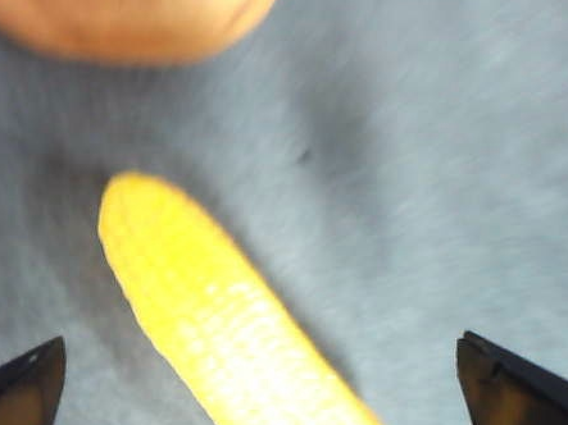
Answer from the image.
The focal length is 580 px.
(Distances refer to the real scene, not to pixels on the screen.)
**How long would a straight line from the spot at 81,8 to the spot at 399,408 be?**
Just about 17.8 cm.

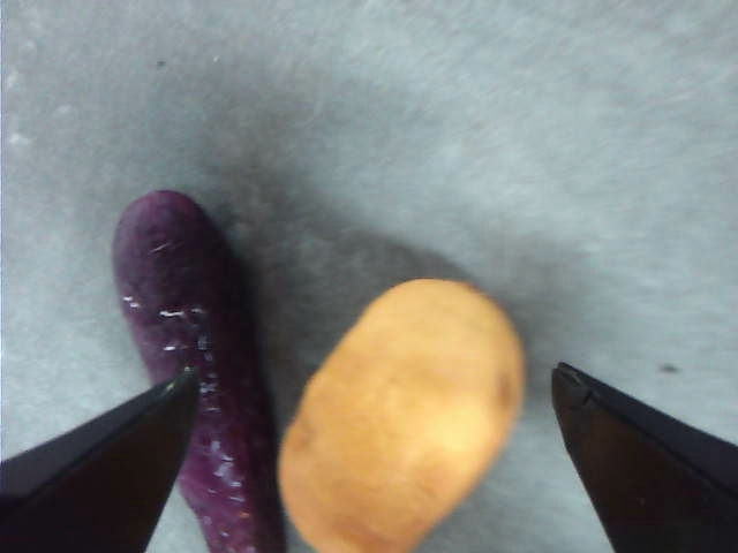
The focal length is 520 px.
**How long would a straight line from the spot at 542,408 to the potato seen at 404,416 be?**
Just about 6.7 cm.

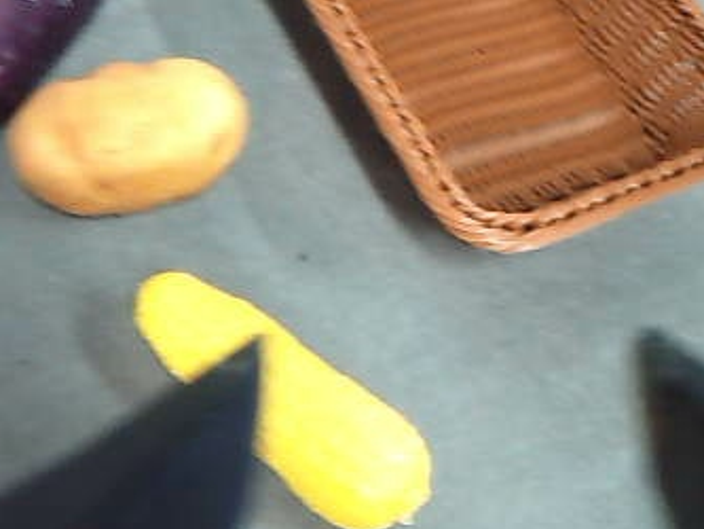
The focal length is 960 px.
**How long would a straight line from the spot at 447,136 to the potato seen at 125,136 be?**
Just about 16.4 cm.

